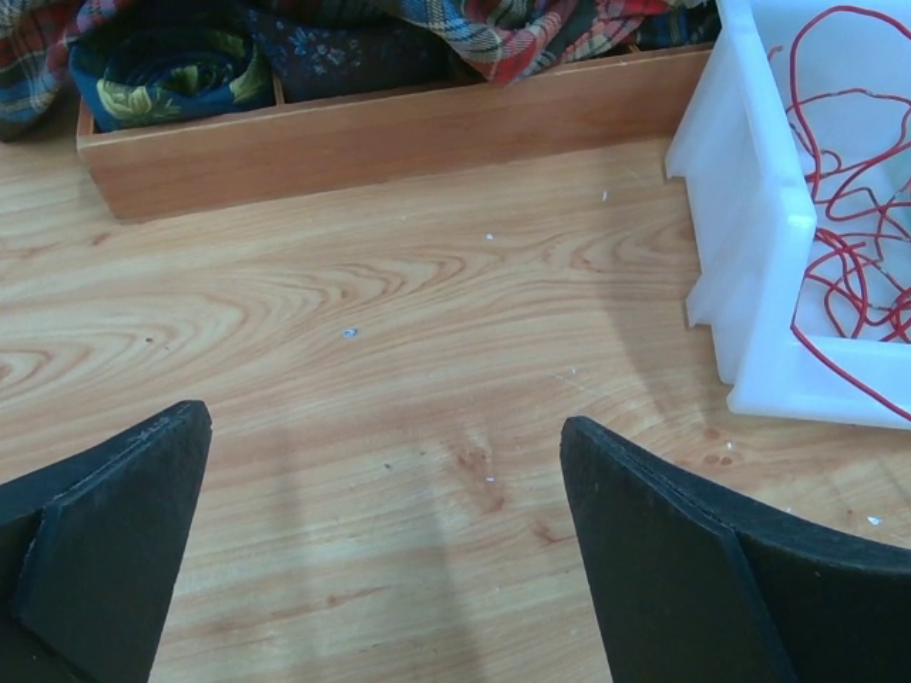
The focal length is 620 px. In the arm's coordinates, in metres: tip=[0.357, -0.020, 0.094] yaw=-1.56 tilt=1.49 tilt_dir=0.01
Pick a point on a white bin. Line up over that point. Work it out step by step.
White bin: at (735, 157)
Going straight down, the gripper lands at: (399, 535)
Gap right in the image: about 0.134 m
Gap up in the image: about 0.132 m
Image right, in the arm's axes = (cos(yaw), sin(yaw)) = (cos(-1.56), sin(-1.56)) = (0.011, -1.000)
Image up, in the arm's axes = (-sin(yaw), cos(yaw)) = (1.000, 0.011)
Move = gap right * image right + gap up * image up = 0.134 * (0.011, -1.000) + 0.132 * (1.000, 0.011) = (0.133, -0.133) m
Goal = tip + move = (0.357, -0.020) + (0.133, -0.133) = (0.490, -0.153) m
Length of the move = sqrt(0.133^2 + (-0.133)^2) = 0.188 m
Lined up already (within 0.02 m)? 0.188 >= 0.02, so no
